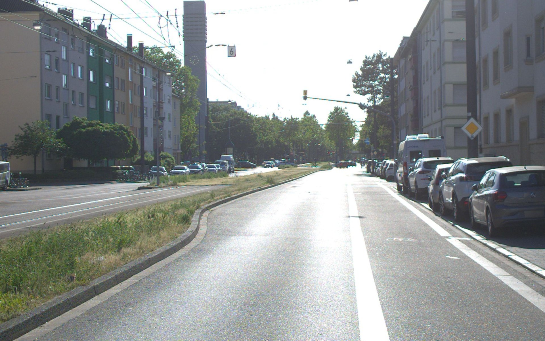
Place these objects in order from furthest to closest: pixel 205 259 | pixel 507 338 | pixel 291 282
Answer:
pixel 205 259 > pixel 291 282 > pixel 507 338

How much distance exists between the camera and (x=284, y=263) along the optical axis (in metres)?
14.5

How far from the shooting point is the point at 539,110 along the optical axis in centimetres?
3865

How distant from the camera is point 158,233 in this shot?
57.2ft

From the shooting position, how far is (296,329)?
894 cm

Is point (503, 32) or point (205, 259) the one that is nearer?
point (205, 259)

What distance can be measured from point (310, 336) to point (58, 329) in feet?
7.42

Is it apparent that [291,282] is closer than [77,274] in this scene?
No

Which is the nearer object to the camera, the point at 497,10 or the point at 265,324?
the point at 265,324

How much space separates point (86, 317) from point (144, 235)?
6.40 m

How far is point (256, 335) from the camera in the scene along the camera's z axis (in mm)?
8594

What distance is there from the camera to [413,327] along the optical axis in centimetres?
937

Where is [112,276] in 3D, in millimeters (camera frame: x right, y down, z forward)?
(-1909, 1308, 11722)

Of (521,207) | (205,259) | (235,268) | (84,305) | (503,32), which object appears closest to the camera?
(84,305)

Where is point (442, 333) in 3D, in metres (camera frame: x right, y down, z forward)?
(1.58, 1.52, 8.93)

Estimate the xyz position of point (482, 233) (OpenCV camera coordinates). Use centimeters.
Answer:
(477, 149, 2192)

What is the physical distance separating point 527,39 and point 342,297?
2884 centimetres

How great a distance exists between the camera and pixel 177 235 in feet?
57.5

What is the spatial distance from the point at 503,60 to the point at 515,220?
96.4 ft

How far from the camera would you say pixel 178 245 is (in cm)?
1596

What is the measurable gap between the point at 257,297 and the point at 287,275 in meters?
2.24

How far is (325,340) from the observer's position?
334 inches

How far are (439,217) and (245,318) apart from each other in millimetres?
19066
